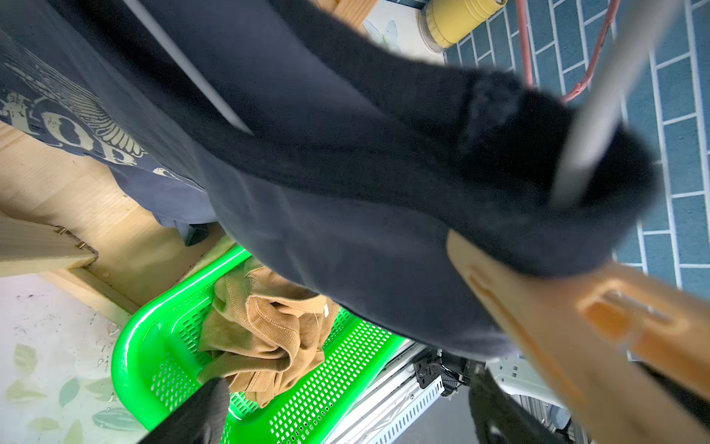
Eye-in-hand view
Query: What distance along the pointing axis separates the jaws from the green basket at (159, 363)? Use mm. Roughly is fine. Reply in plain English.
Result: The green basket at (159, 363) lies ahead of the gripper tips, along the gripper axis, by 132 millimetres.
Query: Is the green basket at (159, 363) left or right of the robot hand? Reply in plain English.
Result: Relative to the gripper, the green basket at (159, 363) is on the left.
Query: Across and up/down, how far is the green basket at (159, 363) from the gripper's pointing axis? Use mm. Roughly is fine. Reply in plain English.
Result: Aligning the claw with the green basket at (159, 363) in the gripper frame takes 215 millimetres left and 159 millimetres down.
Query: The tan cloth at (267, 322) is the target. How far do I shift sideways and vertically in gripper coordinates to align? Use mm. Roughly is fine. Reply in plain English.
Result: The alignment correction needed for the tan cloth at (267, 322) in the gripper's own frame is 97 millimetres left and 135 millimetres down.
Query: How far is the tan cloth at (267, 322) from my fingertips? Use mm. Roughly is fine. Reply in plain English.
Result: The tan cloth at (267, 322) sits 234 millimetres from the gripper's fingertips.
